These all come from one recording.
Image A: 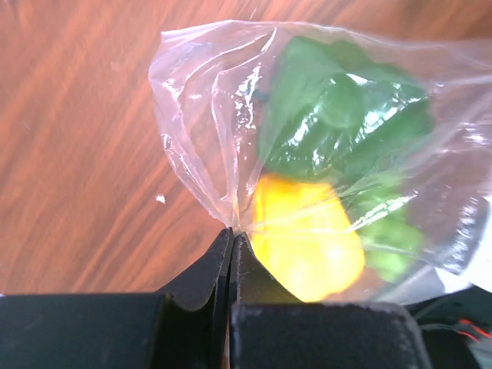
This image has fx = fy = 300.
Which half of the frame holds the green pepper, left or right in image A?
right
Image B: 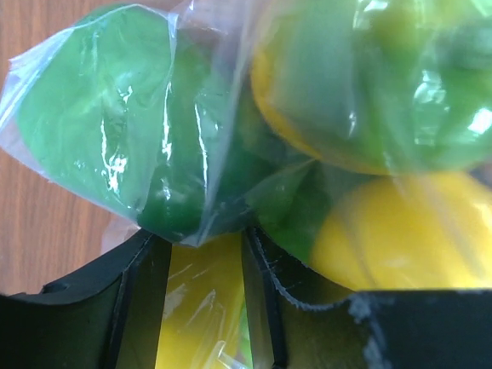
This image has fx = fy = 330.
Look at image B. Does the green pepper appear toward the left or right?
left
